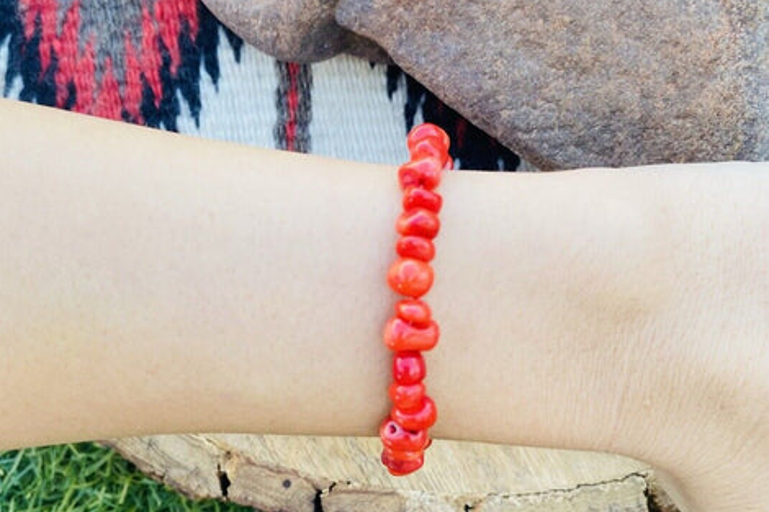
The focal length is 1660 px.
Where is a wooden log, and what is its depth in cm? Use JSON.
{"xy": [429, 499], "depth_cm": 35.3}
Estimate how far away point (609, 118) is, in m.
0.339
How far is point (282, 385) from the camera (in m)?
0.294
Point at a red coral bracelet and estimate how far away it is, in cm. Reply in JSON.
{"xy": [409, 306], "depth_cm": 28.7}
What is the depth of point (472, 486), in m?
0.353
